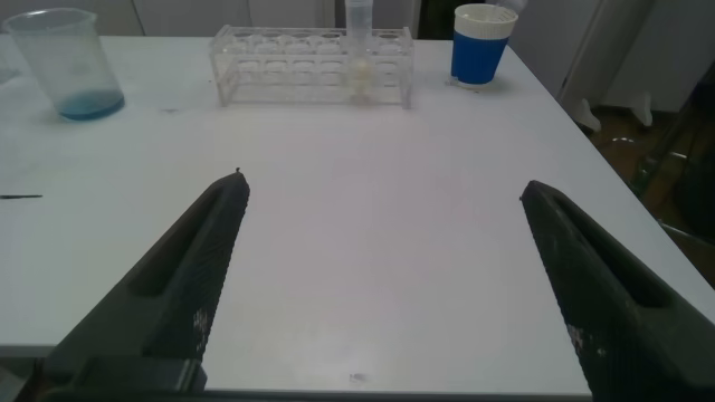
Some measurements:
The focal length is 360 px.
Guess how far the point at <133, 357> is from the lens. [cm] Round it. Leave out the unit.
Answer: 6
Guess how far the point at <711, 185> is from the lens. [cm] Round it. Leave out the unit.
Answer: 115
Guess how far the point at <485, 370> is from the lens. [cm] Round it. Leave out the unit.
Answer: 22
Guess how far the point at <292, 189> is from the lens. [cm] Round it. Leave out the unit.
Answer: 34
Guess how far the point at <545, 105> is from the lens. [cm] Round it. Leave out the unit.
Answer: 46
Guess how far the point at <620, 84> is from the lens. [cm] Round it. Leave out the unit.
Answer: 172
